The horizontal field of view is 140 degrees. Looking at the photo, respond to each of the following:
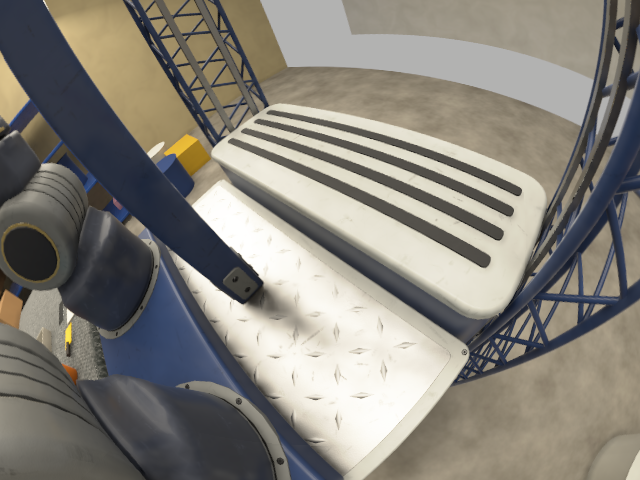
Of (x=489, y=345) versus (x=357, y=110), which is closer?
(x=489, y=345)

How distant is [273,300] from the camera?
10.45 inches

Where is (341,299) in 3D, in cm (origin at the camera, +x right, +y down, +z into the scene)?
(2.1, 5.7, 24.5)

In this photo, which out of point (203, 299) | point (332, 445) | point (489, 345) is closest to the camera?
point (332, 445)

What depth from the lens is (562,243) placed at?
3.50 inches

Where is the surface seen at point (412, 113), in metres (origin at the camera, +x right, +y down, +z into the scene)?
(0.814, -1.114, 2.023)

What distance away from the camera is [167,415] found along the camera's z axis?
10.0 cm

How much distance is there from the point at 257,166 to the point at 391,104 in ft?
7.735

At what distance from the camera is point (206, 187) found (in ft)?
7.390

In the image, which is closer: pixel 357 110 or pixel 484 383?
pixel 484 383

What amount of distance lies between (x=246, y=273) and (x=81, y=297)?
0.199 m

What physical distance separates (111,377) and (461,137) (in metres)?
2.169

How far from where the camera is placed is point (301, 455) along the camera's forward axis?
0.144 metres

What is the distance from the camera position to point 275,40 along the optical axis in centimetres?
348.8

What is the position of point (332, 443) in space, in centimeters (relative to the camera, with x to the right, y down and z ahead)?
(1.0, 16.7, 16.9)

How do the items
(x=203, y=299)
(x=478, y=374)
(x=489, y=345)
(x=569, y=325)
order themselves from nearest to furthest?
(x=203, y=299), (x=478, y=374), (x=489, y=345), (x=569, y=325)

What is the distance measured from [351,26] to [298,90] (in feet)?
10.380

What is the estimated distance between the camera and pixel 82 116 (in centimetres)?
9.4

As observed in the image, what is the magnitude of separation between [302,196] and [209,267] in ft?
0.365

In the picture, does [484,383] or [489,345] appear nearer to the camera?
[489,345]

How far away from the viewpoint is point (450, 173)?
217mm

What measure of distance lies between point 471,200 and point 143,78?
13.212 feet

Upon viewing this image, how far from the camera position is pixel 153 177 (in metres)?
0.147
